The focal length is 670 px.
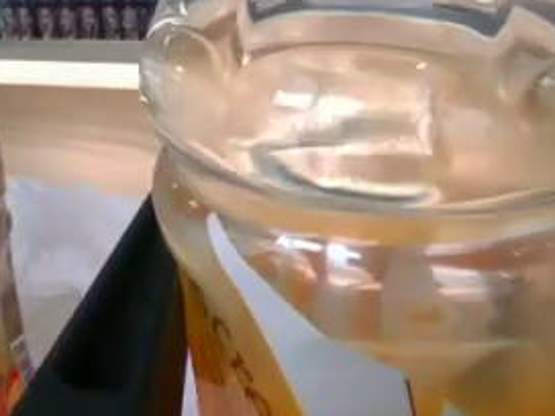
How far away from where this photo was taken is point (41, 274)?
17.64 inches

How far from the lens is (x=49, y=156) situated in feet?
2.275

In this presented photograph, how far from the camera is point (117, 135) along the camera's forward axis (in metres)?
0.651

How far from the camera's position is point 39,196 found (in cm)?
44.2

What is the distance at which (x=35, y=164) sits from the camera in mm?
703
